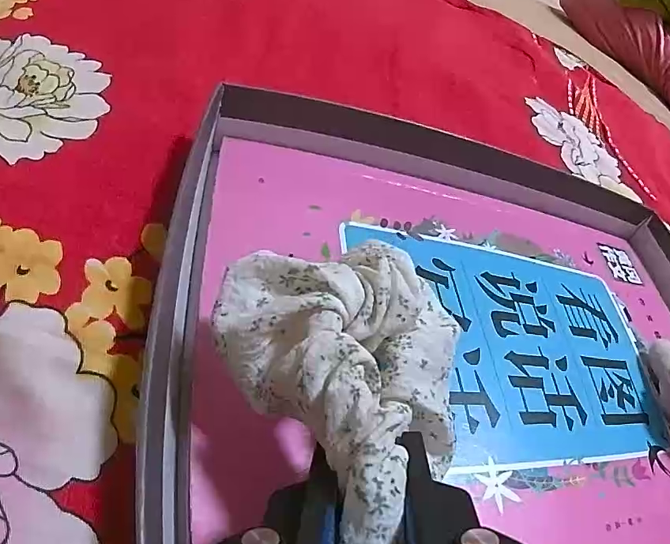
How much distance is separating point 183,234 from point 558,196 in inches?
9.20

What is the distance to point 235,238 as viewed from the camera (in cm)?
19.0

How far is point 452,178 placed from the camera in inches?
10.34

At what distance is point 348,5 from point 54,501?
40.6cm

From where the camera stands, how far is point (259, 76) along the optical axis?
0.27m

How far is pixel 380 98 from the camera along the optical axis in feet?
0.99

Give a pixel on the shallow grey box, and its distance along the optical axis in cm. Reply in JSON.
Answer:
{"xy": [178, 212], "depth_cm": 15.1}

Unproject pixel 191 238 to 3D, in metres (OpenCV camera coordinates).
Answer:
(-0.050, -0.012, 0.164)

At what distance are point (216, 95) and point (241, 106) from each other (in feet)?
0.07

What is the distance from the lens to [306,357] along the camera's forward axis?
107 millimetres

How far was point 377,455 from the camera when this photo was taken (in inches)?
3.54

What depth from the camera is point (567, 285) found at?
24.4 centimetres

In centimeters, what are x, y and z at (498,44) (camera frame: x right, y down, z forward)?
(16.5, -24.3, 45.1)

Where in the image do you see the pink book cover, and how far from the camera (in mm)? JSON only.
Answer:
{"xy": [284, 212], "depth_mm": 209}

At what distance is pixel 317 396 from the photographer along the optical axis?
0.10 meters

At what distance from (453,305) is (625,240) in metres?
0.19

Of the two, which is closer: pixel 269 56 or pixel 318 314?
pixel 318 314

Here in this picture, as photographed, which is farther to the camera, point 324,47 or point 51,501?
point 324,47

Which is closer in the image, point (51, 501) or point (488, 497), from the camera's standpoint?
point (51, 501)
